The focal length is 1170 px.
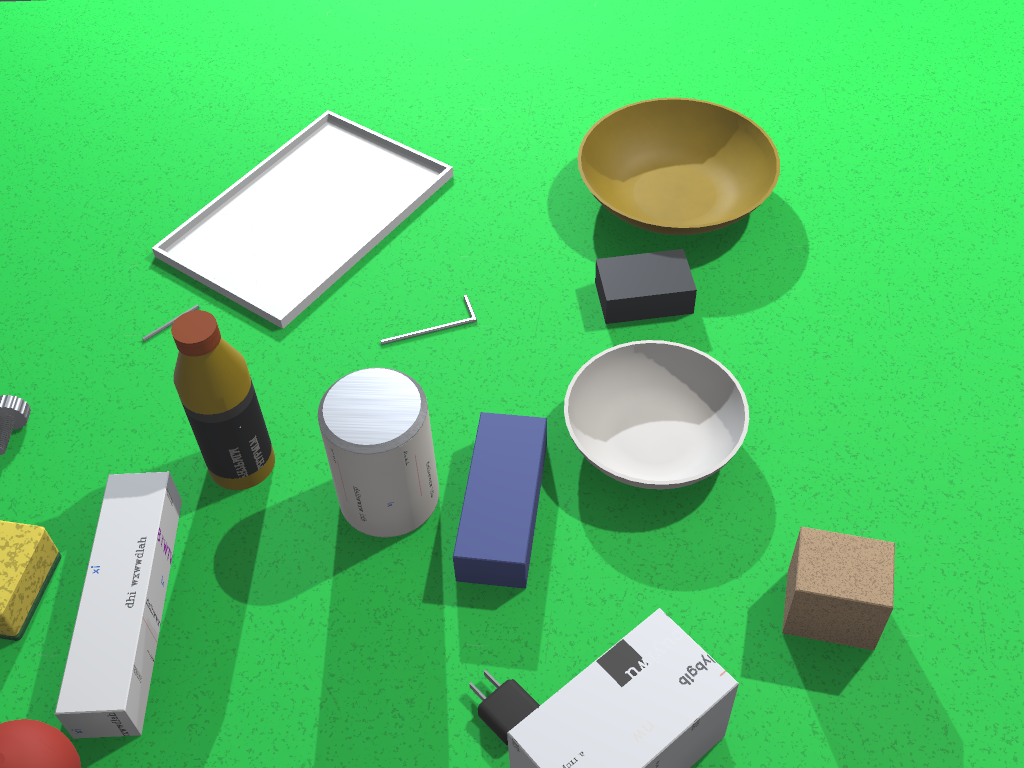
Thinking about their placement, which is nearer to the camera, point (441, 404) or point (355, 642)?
point (355, 642)

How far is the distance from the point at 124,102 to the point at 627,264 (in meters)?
0.565

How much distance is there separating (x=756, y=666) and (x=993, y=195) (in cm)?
53.5

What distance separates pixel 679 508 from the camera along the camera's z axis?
0.856 metres

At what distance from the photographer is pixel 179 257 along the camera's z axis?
1037 mm

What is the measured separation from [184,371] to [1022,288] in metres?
0.684

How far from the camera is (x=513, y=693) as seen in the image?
0.751m

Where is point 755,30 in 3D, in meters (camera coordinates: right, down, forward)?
(0.257, -0.374, 1.237)

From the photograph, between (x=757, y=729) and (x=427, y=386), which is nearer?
(x=757, y=729)

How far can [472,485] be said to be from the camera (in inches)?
32.82

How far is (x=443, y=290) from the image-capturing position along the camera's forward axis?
1006 millimetres

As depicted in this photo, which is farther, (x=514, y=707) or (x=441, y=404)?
(x=441, y=404)

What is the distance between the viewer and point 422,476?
31.96 inches

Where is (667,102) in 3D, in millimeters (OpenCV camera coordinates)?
(146, -264, 1096)

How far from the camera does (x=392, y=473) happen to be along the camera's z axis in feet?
2.579

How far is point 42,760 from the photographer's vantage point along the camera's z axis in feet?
2.246

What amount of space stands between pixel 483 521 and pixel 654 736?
207 millimetres
